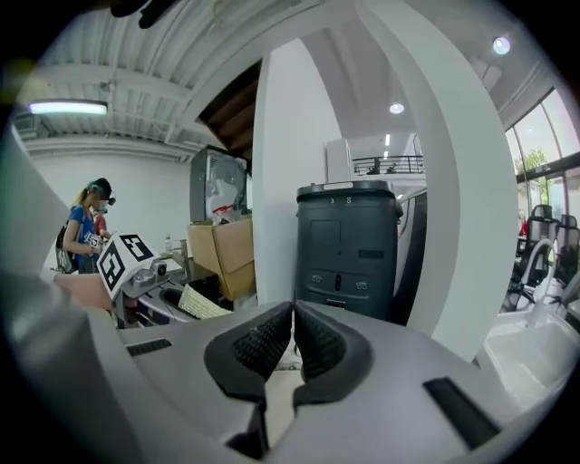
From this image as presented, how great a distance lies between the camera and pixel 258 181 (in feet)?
2.597

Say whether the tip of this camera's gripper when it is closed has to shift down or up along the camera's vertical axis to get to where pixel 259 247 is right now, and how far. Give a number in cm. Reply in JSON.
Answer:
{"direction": "down", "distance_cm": 4.6}

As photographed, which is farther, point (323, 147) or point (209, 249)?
point (323, 147)

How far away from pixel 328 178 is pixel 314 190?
1212 mm

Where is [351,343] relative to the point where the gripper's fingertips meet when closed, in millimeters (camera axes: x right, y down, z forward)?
(35, 0, -55)

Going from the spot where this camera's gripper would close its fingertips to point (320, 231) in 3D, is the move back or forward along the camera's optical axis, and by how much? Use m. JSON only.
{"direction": "forward", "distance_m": 0.595}

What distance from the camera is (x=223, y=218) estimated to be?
107.0 centimetres

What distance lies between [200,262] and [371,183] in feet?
3.651

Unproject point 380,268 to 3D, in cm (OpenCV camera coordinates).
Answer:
(41.8, 17.4, 57.0)

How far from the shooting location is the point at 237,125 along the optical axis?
1.653 m

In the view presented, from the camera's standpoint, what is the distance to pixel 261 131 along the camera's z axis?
75.4 centimetres

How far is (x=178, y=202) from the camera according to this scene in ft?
8.371

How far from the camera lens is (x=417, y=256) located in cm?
63.4

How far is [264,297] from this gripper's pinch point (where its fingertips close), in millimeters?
858

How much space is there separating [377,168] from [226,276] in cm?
582.5

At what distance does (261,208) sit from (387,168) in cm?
556.8

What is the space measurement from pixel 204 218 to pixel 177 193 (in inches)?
84.36

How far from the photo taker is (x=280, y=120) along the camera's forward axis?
860 mm

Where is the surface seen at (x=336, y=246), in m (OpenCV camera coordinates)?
(0.224, 0.071, 0.659)

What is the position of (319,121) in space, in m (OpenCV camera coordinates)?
(0.373, -1.478, 1.529)

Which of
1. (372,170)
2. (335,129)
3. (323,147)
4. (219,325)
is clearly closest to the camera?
(219,325)

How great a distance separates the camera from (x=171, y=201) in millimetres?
2416

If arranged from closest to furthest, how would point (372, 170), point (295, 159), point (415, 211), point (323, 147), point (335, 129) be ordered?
point (415, 211) → point (295, 159) → point (323, 147) → point (335, 129) → point (372, 170)

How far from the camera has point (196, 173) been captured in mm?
1395

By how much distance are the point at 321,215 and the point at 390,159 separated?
5.470m

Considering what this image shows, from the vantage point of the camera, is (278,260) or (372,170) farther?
(372,170)

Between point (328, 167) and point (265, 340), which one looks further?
point (328, 167)
